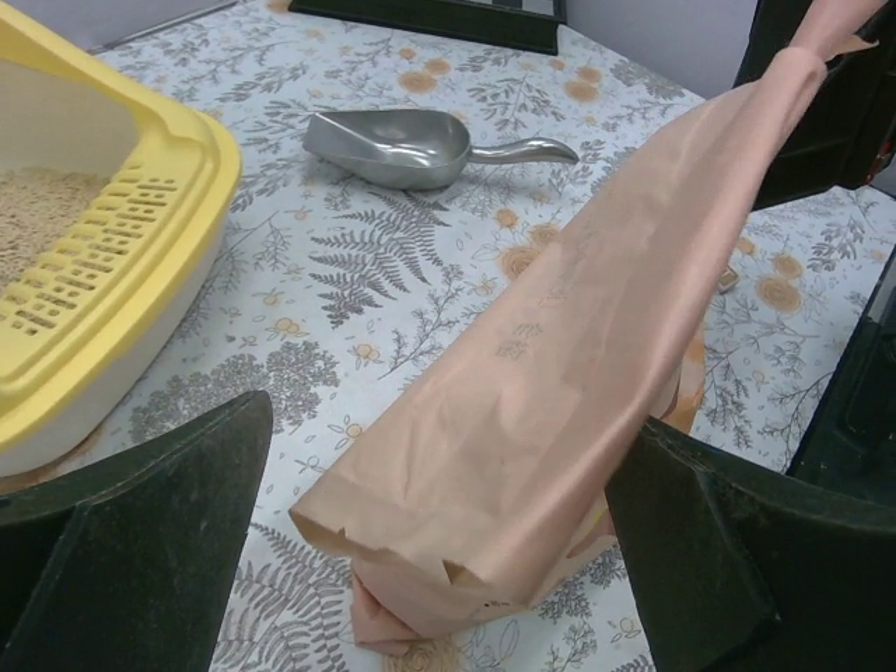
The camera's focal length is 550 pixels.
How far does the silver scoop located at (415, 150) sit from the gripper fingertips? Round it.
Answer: 39 centimeters
